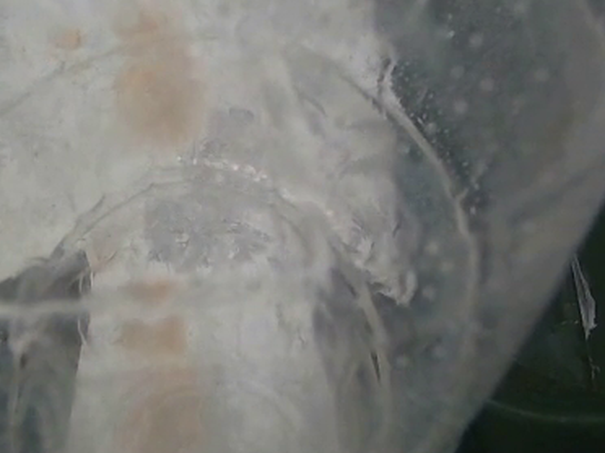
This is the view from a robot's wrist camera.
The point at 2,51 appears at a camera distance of 0.27m.
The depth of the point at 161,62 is 0.28m.
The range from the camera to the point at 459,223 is 0.29m.
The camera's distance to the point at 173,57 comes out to 0.28m.
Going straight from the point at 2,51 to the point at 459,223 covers 0.22m.
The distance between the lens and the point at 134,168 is 0.27m.
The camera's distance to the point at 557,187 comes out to 0.30m.
